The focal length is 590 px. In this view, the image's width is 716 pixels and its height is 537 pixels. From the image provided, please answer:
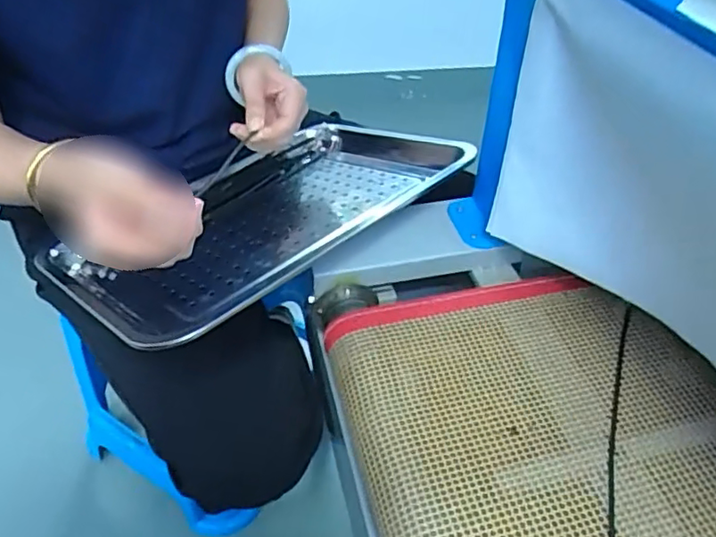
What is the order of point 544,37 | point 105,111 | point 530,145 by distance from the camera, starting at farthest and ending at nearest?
point 105,111, point 530,145, point 544,37

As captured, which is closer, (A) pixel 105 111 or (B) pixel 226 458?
(B) pixel 226 458

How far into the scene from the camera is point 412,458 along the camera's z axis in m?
0.45

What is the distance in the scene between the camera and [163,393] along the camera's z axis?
597 mm

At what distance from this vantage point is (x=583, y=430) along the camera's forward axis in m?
0.45

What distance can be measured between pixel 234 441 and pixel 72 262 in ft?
0.80

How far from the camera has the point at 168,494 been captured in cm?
99.7

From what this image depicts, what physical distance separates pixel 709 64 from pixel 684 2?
36 millimetres

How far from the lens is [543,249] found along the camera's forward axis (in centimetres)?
53.6

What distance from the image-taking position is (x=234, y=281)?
0.53 m

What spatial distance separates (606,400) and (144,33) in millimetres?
545

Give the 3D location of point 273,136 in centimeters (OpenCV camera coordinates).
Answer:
(-8.5, -13.4, 60.2)

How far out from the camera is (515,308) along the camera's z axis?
534mm

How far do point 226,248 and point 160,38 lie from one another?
0.728ft

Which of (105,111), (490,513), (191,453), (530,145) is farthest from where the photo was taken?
(105,111)

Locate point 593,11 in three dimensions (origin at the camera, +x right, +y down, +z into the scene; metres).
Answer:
(0.160, -0.175, 0.397)

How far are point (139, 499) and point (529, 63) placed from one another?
92.9 cm

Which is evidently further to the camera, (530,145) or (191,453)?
(191,453)

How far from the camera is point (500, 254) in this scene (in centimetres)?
59.0

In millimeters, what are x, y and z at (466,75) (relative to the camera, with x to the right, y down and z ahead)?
(359, -635, 1937)

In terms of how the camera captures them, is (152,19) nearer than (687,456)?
No

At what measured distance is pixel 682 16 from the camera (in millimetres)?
310

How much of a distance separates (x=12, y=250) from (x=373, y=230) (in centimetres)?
186.2
